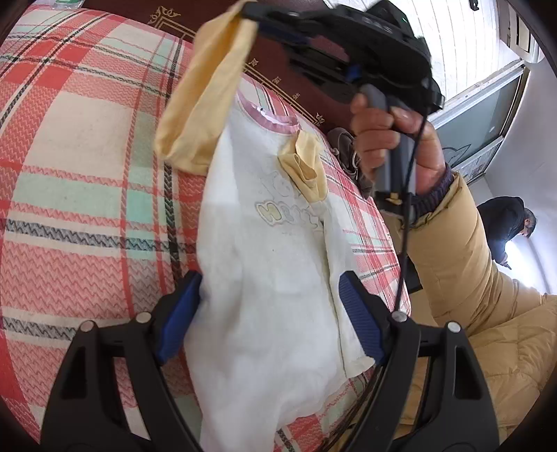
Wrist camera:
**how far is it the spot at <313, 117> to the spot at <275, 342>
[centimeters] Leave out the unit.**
57.0

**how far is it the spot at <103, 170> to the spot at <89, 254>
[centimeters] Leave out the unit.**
5.4

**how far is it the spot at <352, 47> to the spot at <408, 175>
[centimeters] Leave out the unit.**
11.2

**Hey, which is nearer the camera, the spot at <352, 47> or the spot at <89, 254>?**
spot at <89, 254>

